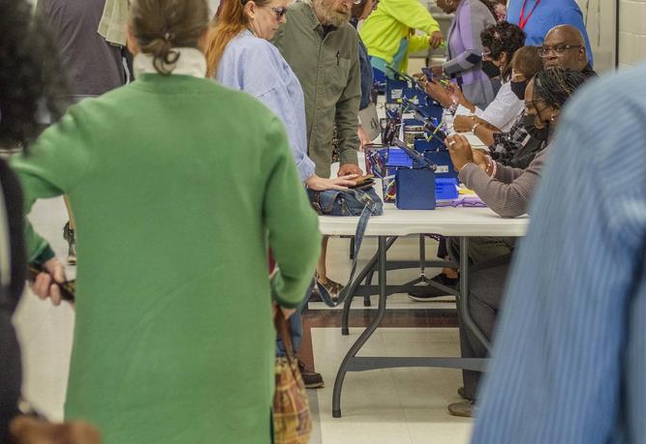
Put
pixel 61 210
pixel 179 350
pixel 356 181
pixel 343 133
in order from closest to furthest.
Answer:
pixel 179 350, pixel 356 181, pixel 343 133, pixel 61 210

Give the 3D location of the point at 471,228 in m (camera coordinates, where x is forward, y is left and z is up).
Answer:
(4.40, -0.48, -0.02)

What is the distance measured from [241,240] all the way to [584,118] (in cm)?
124

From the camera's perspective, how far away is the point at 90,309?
2370 mm

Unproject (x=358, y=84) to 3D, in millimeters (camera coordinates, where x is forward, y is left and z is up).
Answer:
(5499, -146, 559)

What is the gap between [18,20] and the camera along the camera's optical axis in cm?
141

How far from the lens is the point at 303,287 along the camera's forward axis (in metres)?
2.62

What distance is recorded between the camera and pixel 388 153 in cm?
518

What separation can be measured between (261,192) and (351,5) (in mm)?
2807

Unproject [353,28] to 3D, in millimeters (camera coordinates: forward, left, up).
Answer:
(5308, -118, 760)

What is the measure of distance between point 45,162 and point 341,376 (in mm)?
2444

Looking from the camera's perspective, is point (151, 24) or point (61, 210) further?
point (61, 210)

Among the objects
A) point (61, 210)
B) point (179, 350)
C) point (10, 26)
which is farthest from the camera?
point (61, 210)

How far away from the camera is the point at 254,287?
2433mm

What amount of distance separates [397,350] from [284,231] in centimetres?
308

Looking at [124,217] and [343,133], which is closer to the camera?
[124,217]

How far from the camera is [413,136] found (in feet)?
16.5

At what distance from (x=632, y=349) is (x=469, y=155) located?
332cm

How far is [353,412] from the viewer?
471 centimetres

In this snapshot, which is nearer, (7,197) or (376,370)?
(7,197)

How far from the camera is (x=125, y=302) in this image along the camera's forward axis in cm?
234

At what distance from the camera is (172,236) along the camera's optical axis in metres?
2.36

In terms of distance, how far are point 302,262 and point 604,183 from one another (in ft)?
4.52
